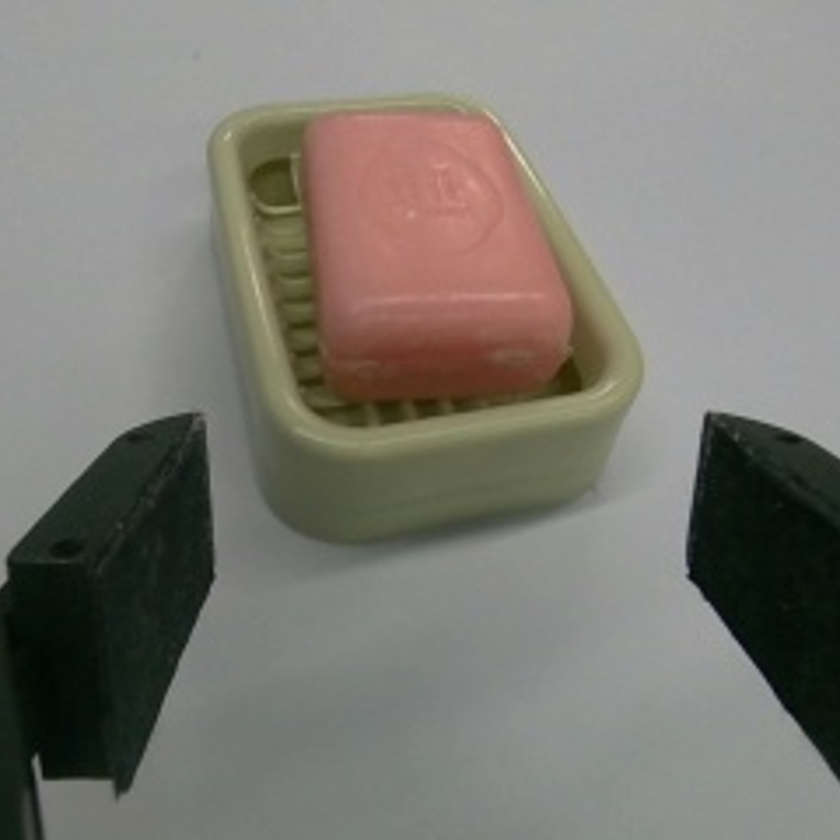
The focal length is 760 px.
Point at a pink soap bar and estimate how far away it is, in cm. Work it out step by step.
Location: (439, 288)
Edges: (311, 265), (545, 239)
Span in pixels = √((545 - 311)² + (265 - 239)²) = 235 px
Actual span ≈ 5.1 cm
Distance from the camera = focal length × actual span / span in pixels = 760 × 5.1 / 235 = 16.5 cm
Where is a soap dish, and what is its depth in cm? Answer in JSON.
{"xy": [390, 467], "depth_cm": 14.9}
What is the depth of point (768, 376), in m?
0.207
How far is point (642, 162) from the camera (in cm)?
26.5
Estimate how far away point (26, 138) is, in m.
0.249
